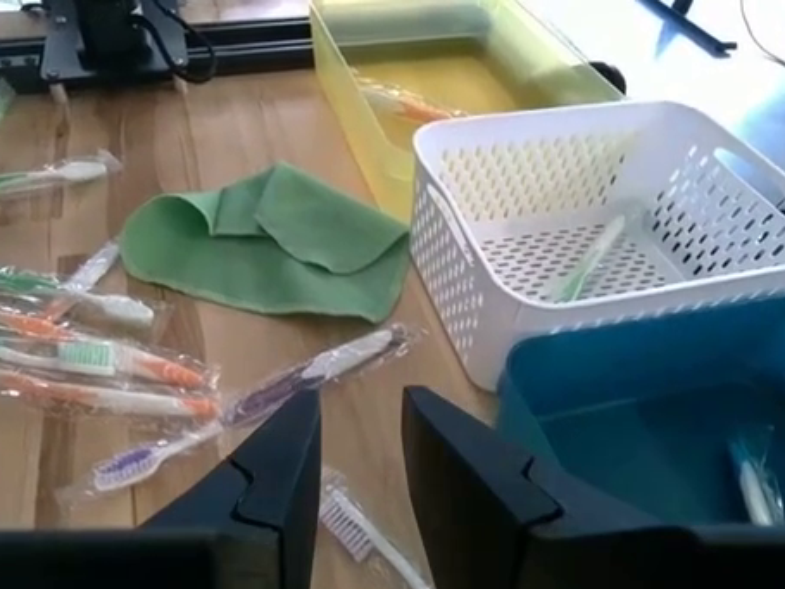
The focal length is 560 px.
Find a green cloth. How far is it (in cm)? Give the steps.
Location: (268, 244)
Edges: (140, 208), (406, 269)
Span in the image = √((406 − 140)² + (269 − 208)²) = 273 px
Actual span ≈ 17.4 cm
Distance = focal length × actual span ÷ span in the image = 560 × 17.4 ÷ 273 = 35.7 cm
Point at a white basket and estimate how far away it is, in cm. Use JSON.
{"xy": [530, 175], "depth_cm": 36.8}
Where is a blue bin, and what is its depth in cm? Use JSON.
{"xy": [634, 396], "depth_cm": 30.3}
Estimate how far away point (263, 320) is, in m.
0.336
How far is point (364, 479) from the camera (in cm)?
27.3
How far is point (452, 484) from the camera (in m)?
0.077
